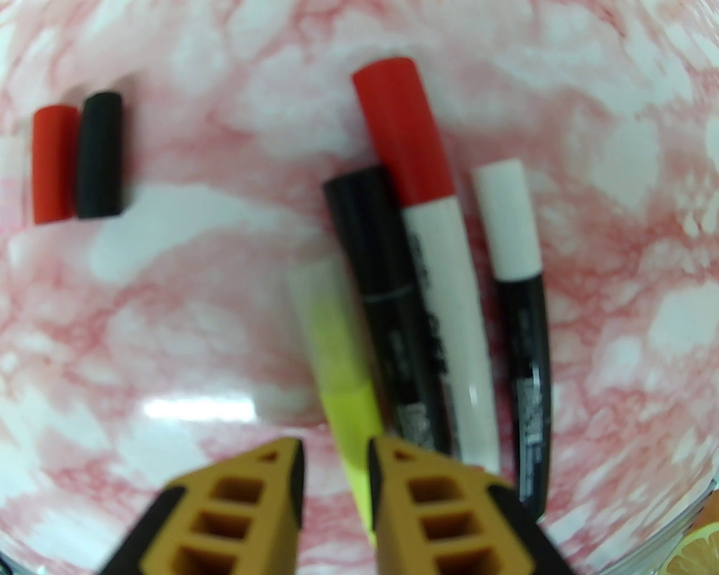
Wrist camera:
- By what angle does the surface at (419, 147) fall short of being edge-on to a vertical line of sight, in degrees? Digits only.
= 86
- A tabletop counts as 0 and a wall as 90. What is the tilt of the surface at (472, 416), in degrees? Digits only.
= 8
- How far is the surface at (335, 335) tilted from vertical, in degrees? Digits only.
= 74
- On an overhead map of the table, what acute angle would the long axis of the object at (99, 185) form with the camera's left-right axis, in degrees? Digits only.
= 88
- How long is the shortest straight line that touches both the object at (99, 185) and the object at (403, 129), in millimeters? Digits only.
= 66
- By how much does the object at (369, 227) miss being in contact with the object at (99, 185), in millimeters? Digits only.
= 57
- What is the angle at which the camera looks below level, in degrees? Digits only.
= 77
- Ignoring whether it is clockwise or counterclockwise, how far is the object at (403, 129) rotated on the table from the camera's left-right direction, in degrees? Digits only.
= 74
